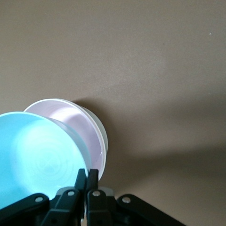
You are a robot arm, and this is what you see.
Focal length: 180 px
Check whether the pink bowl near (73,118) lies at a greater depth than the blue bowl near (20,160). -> yes
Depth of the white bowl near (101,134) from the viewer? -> 22.2 cm
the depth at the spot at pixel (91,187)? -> 12.6 cm
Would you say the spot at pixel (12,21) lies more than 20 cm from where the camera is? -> yes
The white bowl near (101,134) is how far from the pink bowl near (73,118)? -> 4.8 cm
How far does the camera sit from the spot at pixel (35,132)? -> 18.7 cm
